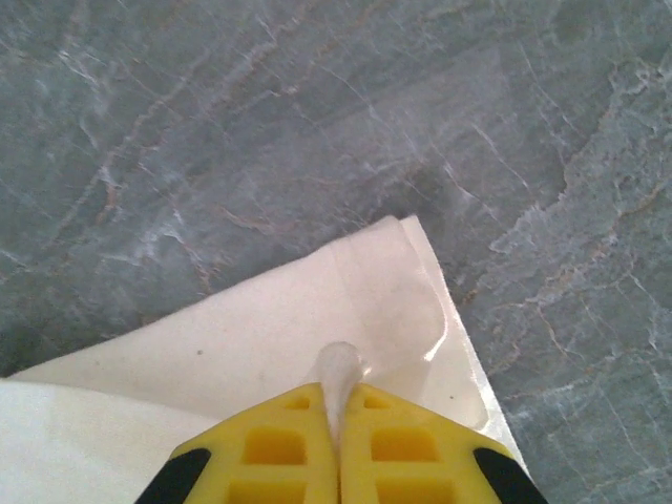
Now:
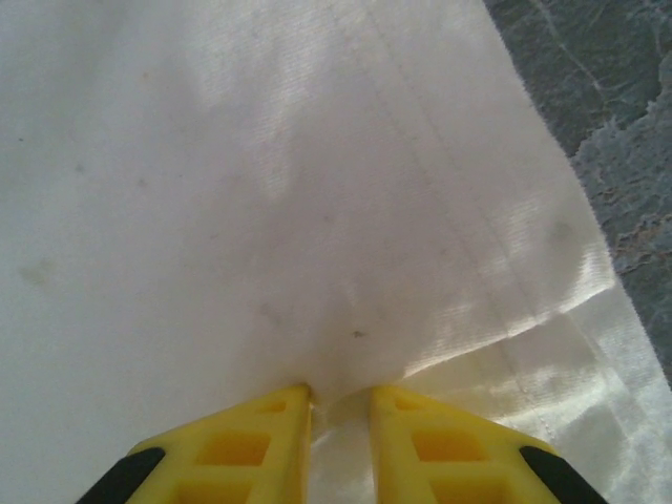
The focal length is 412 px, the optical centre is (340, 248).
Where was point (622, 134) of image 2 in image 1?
[544, 214]
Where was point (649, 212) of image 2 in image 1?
[566, 263]
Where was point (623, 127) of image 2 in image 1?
[544, 209]
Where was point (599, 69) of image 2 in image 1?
[525, 174]
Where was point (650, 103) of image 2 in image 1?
[560, 194]
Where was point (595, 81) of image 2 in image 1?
[524, 181]
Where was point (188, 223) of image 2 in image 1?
[265, 271]
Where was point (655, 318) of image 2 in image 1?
[576, 334]
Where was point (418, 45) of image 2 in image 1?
[410, 161]
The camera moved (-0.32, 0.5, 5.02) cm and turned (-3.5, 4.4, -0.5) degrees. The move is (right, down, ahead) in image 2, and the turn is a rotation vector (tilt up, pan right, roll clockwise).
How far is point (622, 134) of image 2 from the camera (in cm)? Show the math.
In image 1: (544, 214)
Lens distortion: small
Without the rotation = (544, 214) rotated by (3.5, -4.4, 0.5) degrees = (508, 192)
Disparity in x = 508 - 622 = -114 px
Pixels from centre = 508 - 340 = 168 px
Depth = (focal length * move right - pixels from centre * move ahead) / disparity = (412 * (-0.32) - 168 * 5.02) / (-114) = (-131.84 - 843.36) / (-114) = -975.2 / (-114) = 8.6 cm
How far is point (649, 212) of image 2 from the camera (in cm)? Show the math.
In image 1: (566, 263)
Lens distortion: small
Without the rotation = (566, 263) rotated by (3.5, -4.4, 0.5) degrees = (526, 239)
Disparity in x = 526 - 649 = -123 px
Pixels from centre = 526 - 340 = 186 px
Depth = (focal length * move right - pixels from centre * move ahead) / disparity = (412 * (-0.32) - 186 * 5.02) / (-123) = (-131.84 - 933.72) / (-123) = -1065.56 / (-123) = 8.7 cm
